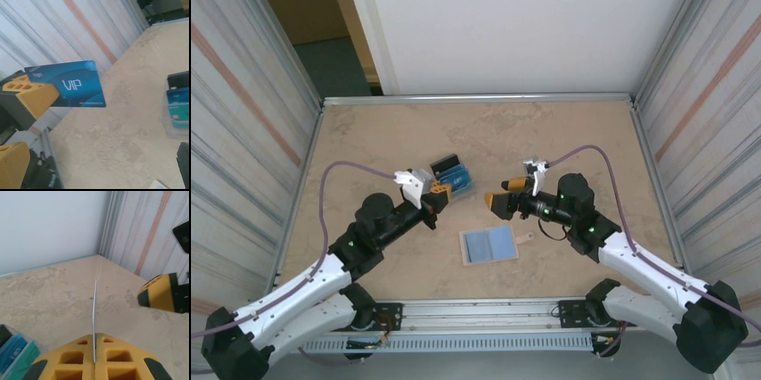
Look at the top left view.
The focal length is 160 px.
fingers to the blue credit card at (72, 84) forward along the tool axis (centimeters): 7.8
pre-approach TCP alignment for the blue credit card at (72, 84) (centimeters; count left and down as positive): +3.3, -0.8
